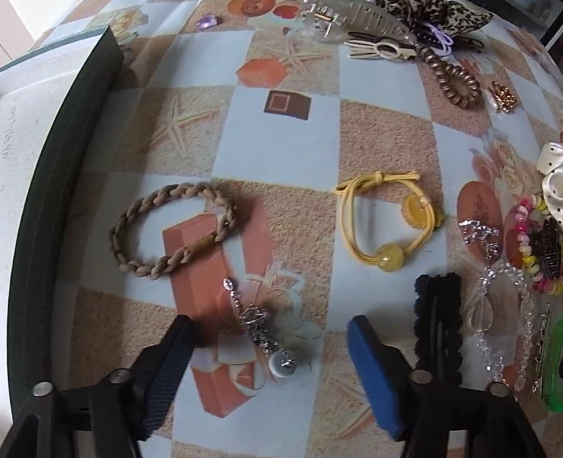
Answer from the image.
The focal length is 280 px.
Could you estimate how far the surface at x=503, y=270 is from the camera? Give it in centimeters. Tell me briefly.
13.2cm from the camera.

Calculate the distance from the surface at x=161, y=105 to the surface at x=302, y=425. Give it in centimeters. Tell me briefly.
Roughly 19.0cm.

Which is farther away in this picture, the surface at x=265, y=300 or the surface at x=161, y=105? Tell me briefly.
The surface at x=161, y=105 is the farther one.

